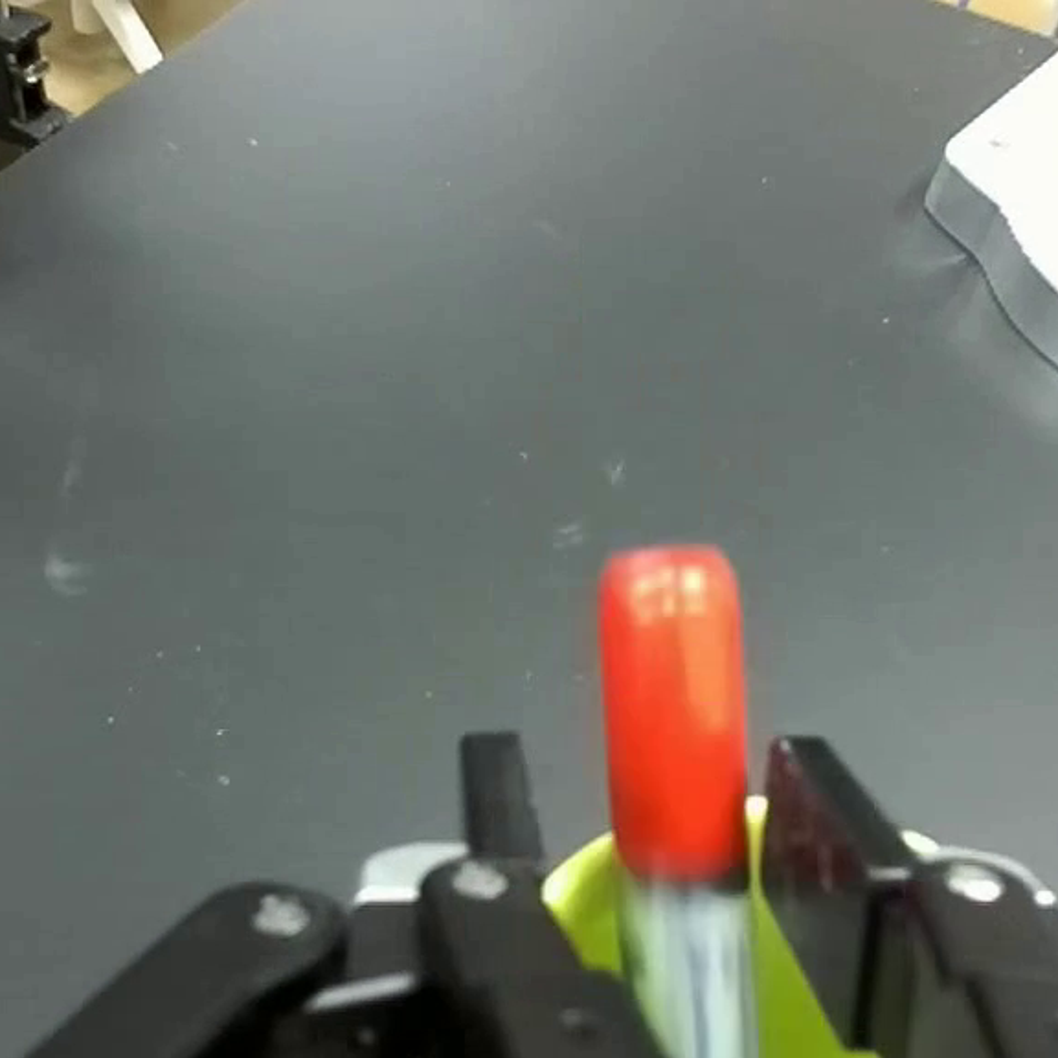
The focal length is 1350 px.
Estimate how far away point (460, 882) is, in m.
0.127
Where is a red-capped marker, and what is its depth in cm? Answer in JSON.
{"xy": [671, 594], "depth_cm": 16.1}
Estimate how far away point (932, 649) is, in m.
0.339
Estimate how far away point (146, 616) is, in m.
0.323
